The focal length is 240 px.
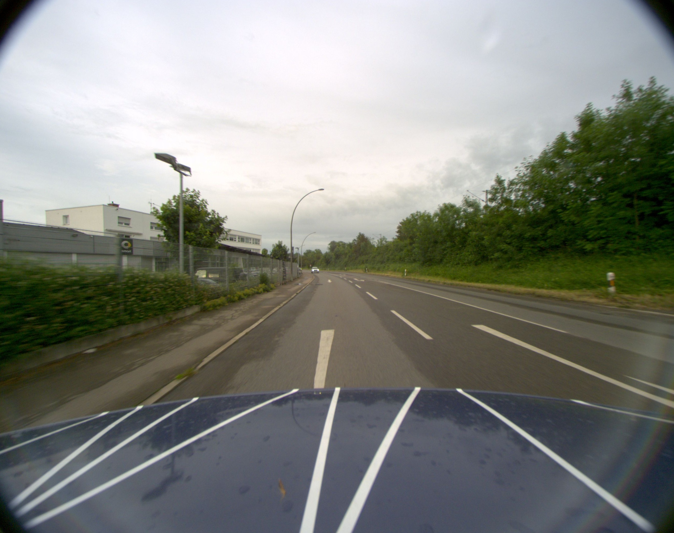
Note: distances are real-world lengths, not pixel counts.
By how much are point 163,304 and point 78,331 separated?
2.02 m

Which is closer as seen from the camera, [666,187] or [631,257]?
[666,187]

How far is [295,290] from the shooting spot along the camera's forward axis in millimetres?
16189

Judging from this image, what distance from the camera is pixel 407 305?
9292 mm

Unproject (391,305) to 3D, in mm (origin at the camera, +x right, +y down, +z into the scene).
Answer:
(2089, 1438, 9313)

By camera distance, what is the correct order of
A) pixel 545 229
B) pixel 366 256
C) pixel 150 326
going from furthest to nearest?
pixel 366 256 → pixel 545 229 → pixel 150 326

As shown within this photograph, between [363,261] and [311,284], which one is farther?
[363,261]

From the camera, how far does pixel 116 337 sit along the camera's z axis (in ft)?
15.6

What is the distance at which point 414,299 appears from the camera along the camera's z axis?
10.7 metres

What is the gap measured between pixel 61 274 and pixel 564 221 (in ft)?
69.0

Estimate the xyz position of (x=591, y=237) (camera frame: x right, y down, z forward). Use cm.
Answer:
(1158, -146, 1084)

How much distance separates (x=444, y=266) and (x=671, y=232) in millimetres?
14925

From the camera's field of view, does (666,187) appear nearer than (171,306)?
No

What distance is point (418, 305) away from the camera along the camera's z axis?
912cm

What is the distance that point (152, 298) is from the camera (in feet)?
19.0

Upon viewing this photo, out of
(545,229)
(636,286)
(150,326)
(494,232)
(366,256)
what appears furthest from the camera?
(366,256)

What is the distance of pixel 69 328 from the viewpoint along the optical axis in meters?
3.90

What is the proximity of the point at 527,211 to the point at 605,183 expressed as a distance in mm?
2986

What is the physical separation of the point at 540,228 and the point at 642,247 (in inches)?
162

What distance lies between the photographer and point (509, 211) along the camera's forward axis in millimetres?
15544

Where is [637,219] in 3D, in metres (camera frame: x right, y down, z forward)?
(13.62, -2.28, 10.76)

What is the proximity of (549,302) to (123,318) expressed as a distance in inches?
530

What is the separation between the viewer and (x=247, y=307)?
9.63 metres
